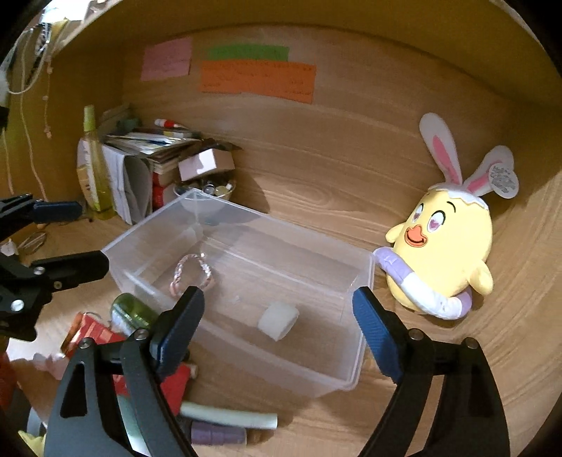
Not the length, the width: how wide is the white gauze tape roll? 0.031 m
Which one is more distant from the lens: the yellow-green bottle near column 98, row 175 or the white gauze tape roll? The yellow-green bottle
